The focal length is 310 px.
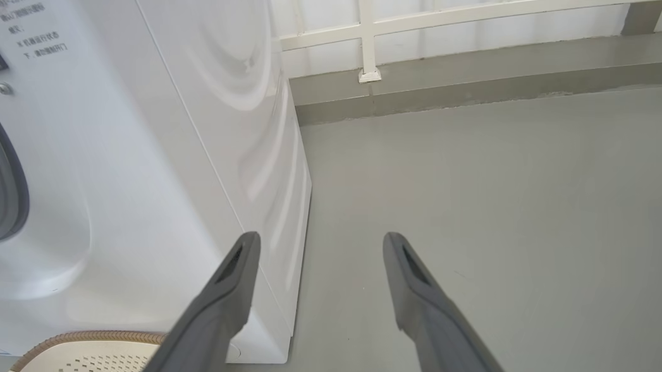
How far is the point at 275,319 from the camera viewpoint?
0.415 meters

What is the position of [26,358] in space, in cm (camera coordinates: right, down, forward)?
(-42.4, 23.8, 36.8)

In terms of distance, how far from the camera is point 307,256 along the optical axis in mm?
644

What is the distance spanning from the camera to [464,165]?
0.816 metres

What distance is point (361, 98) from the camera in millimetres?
1075

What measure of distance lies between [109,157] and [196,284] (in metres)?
0.159

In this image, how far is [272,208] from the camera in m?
0.450

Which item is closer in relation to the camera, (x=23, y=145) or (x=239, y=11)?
(x=23, y=145)

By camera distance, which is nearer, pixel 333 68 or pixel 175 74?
pixel 175 74

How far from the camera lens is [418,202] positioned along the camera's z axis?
734mm

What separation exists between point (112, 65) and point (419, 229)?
602mm

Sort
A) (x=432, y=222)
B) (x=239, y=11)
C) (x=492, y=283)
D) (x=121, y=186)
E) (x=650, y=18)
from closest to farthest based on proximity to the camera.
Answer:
(x=121, y=186), (x=239, y=11), (x=492, y=283), (x=432, y=222), (x=650, y=18)

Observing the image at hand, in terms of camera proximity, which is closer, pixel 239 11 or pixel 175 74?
pixel 175 74

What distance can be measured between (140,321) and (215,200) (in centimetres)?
23.2

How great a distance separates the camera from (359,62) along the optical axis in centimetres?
122.8

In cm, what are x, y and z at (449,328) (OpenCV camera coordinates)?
(2.7, 3.2, 6.7)

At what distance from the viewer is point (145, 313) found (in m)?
0.356

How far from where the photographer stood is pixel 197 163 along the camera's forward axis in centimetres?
25.7

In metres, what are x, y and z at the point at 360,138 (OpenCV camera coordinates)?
(0.094, -0.146, 1.005)

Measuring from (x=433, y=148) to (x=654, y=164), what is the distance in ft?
1.581

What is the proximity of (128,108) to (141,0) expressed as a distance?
0.246 ft

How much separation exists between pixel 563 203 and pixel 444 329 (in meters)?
0.751

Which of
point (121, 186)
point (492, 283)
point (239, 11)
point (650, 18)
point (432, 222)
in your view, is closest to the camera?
point (121, 186)
